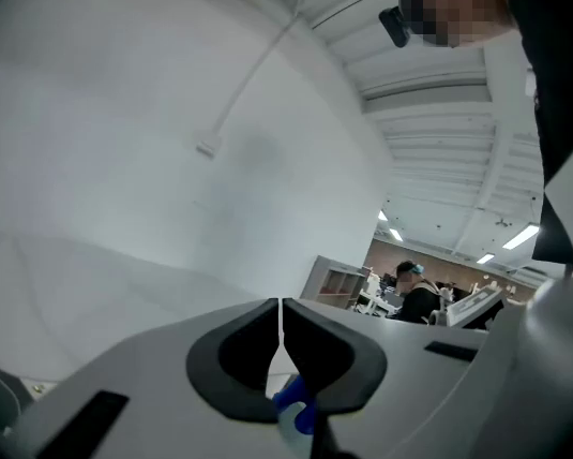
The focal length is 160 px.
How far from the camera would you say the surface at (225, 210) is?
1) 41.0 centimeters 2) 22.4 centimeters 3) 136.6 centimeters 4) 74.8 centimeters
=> 4)
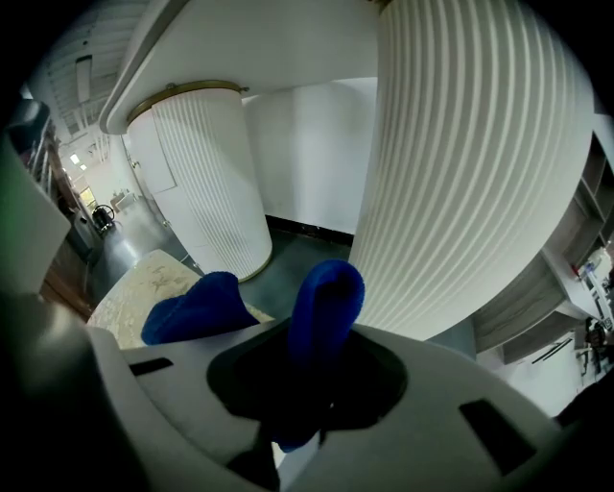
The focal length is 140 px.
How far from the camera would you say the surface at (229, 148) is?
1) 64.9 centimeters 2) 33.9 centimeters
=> 2)
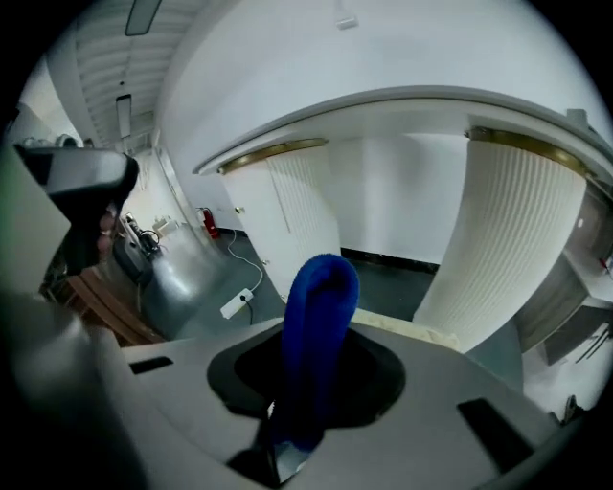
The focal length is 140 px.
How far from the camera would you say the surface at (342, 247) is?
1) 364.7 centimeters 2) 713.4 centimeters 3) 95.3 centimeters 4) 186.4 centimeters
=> 3)
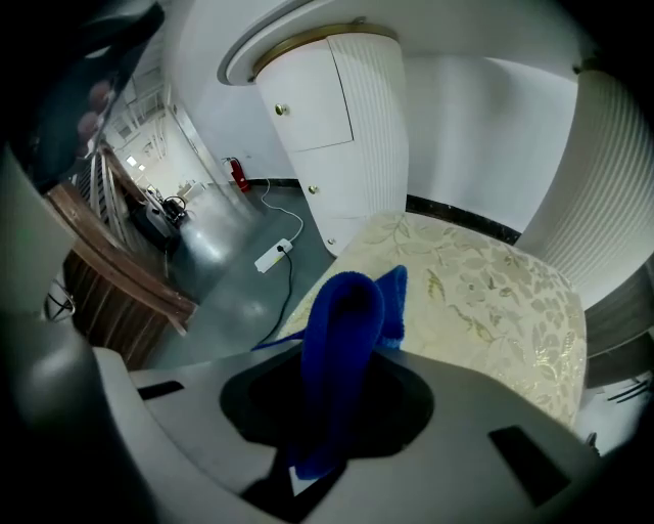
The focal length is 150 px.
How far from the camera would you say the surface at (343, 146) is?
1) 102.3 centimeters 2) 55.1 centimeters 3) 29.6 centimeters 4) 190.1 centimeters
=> 3)
